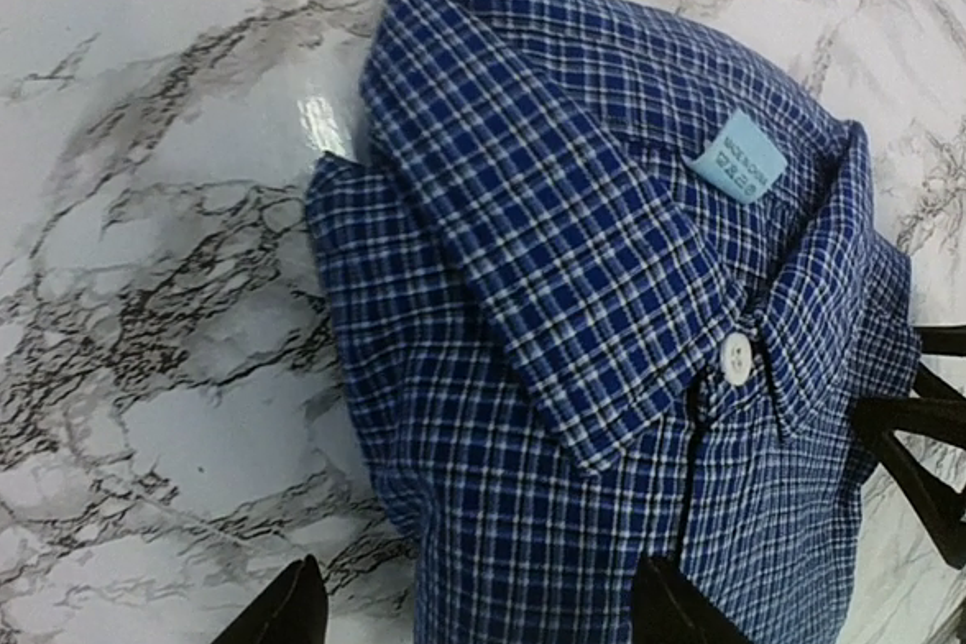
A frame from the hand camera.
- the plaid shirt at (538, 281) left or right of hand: right
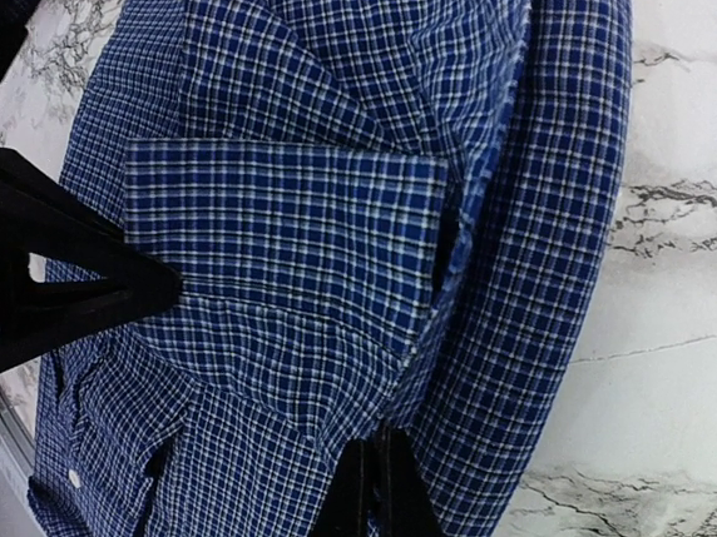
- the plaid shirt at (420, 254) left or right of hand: right
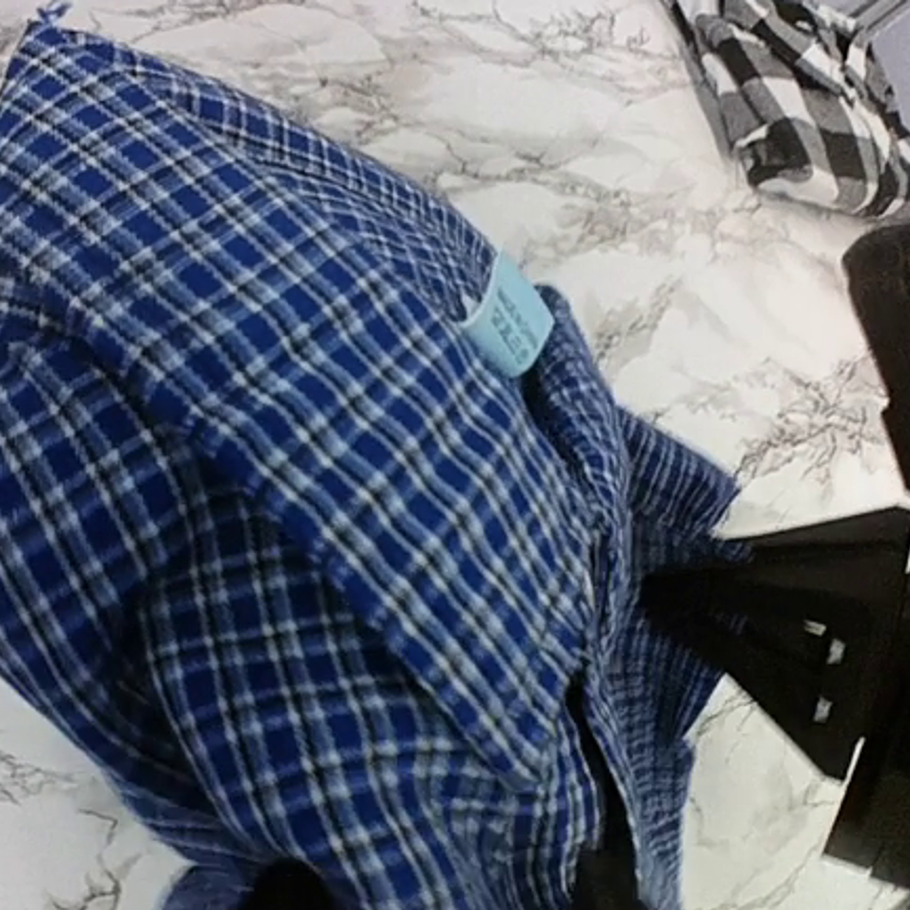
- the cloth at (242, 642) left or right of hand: left
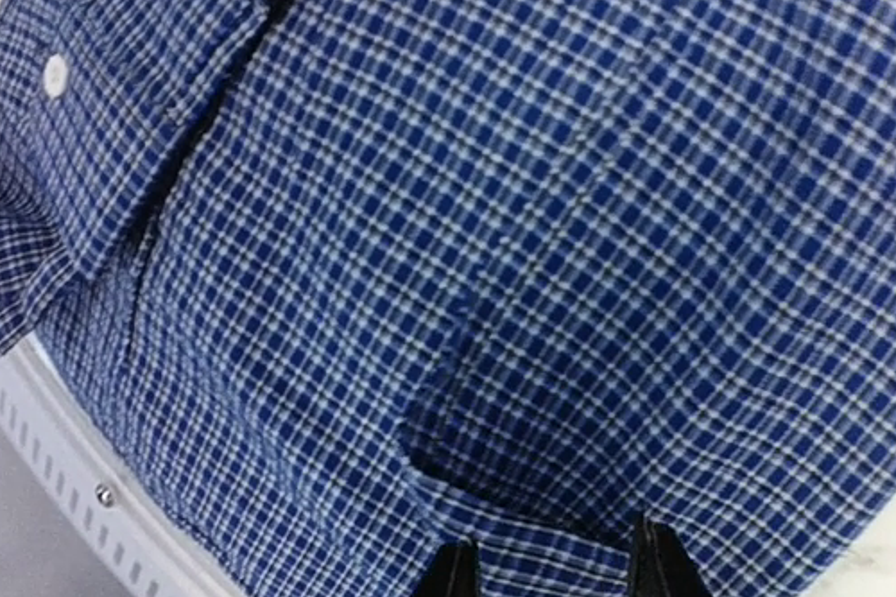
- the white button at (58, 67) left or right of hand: left
